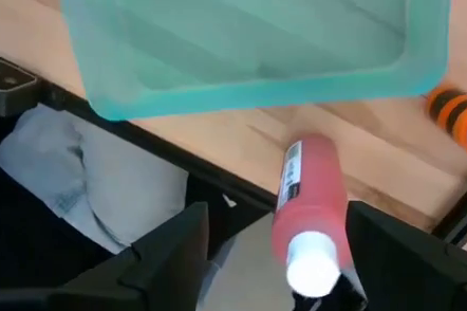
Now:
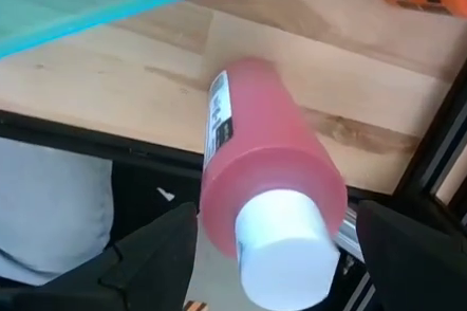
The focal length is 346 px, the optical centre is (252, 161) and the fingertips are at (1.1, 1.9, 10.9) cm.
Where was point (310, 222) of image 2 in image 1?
[331, 254]
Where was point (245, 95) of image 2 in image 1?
[311, 165]
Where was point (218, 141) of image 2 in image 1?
[289, 195]
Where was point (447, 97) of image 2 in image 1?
[464, 196]
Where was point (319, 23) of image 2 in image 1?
[375, 122]
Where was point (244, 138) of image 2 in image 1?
[305, 198]
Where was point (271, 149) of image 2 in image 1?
[319, 210]
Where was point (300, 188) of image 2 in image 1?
[331, 235]
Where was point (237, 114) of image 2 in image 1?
[303, 180]
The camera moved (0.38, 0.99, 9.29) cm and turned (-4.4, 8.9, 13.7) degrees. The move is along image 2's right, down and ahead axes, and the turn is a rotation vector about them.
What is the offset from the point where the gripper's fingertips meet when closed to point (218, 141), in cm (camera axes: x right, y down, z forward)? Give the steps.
Same point in image 1: (289, 195)
Lens distortion: small
Without the rotation = (289, 195) rotated by (4.4, -8.9, -13.7) degrees = (239, 165)
Disparity in y = 165 - 141 = 24 px
Pixels from centre = 165 - 161 = 4 px
Depth = (focal length · move down - pixels from centre · move ahead) / disparity = (346 · 0.99 - 4 · 9.29) / 24 = (342.54 - 37.16) / 24 = 305.38 / 24 = 12.7 cm
Right of the camera = (x - centre x) · depth / focal length = (218 - 252) · 12.7 / 346 = -1.2 cm
Down from the camera = (y - centre y) · depth / focal length = (141 - 161) · 12.7 / 346 = -0.7 cm
Offset = (right, down, depth) - fingertips = (-1.2, -0.7, 12.7) - (1.1, 1.9, 10.9) = (-2.3, -2.6, 1.8) cm
Between the fingers? no
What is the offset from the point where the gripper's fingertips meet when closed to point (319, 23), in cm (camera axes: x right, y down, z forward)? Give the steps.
Same point in image 1: (375, 122)
Lens distortion: small
Without the rotation = (375, 122) rotated by (4.4, -8.9, -13.7) degrees = (304, 76)
Disparity in y = 76 - 23 = 53 px
Pixels from centre = 76 - 161 = -85 px
Depth = (focal length · move down - pixels from centre · move ahead) / disparity = (346 · 0.99 - (-85) · 9.29) / 53 = (342.54 - (-789.65)) / 53 = 1132.19 / 53 = 21.4 cm
Right of the camera = (x - centre x) · depth / focal length = (319 - 252) · 21.4 / 346 = 4.1 cm
Down from the camera = (y - centre y) · depth / focal length = (23 - 161) · 21.4 / 346 = -8.5 cm
Offset = (right, down, depth) - fingertips = (4.1, -8.5, 21.4) - (1.1, 1.9, 10.9) = (3.0, -10.4, 10.5) cm
Between the fingers? no
